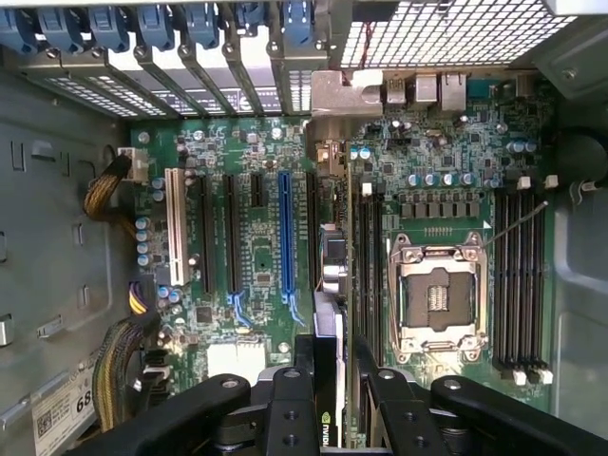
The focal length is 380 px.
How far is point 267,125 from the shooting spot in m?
0.278

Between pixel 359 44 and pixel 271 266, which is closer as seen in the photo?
pixel 359 44

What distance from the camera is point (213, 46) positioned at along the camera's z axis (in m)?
0.166

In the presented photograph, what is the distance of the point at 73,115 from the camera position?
223mm

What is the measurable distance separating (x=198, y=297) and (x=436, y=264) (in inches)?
7.21

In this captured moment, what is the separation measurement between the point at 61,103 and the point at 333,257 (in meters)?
0.179

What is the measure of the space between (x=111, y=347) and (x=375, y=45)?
0.736ft

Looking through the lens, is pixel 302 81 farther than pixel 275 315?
No

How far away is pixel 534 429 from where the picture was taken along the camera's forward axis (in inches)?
3.30

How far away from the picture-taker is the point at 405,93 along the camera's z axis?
0.269m

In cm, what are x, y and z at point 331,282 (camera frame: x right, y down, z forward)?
(1.2, 2.2, 16.5)

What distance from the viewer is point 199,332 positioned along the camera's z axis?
0.954 ft

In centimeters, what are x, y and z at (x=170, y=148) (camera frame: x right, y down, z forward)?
(-10.0, -6.2, 27.8)

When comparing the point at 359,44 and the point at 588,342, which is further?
the point at 588,342

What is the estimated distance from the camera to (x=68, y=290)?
0.708 ft

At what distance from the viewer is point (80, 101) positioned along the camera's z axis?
0.718 ft

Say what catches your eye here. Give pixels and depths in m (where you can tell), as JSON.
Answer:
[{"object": "gpu", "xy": [327, 275]}, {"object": "empty processor socket", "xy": [433, 294], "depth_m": 0.287}, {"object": "motherboard", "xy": [256, 257], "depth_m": 0.286}]

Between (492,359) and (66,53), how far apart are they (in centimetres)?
33.8
